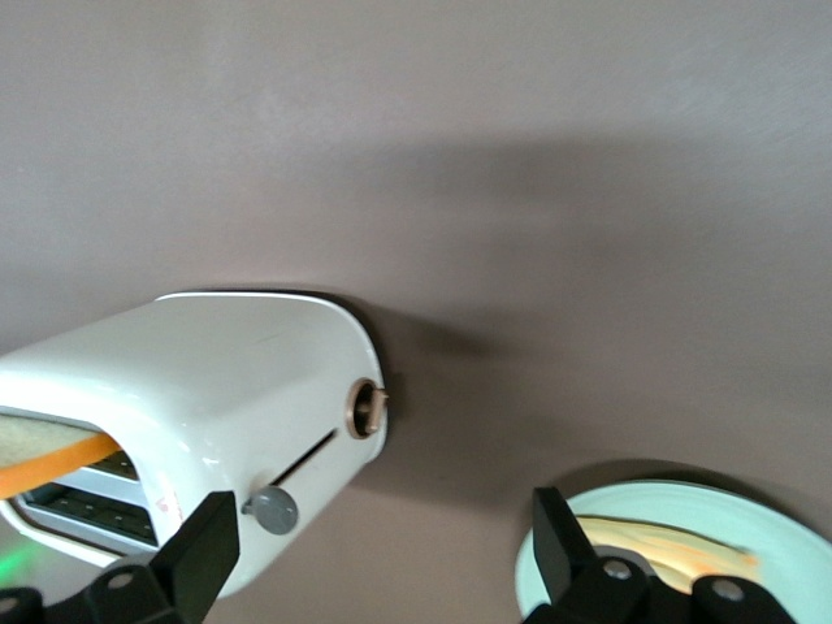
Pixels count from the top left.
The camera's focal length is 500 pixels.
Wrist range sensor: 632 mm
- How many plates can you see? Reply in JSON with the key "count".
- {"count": 1}
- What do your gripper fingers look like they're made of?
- Black plastic or painted metal
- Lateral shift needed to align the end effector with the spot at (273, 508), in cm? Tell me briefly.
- Probably 5.9 cm left.
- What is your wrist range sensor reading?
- The wrist range sensor reads 632 mm.
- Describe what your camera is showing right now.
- A white toaster with a slice of bread-like food in one slot sits on a grey-brown surface, near a pale green plate holding something yellowish, with black gripper fingers at the bottom of the view.
